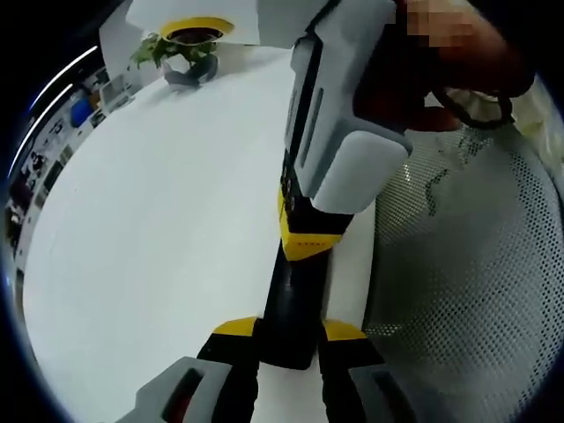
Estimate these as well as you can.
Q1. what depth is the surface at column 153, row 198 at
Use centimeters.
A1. Roughly 18.0 centimeters from the viewpoint.

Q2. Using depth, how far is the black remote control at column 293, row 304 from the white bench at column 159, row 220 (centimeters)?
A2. Somewhere around 16.3 centimeters.

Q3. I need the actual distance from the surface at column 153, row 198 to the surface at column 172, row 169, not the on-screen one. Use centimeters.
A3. My estimate is 4.8 centimeters.

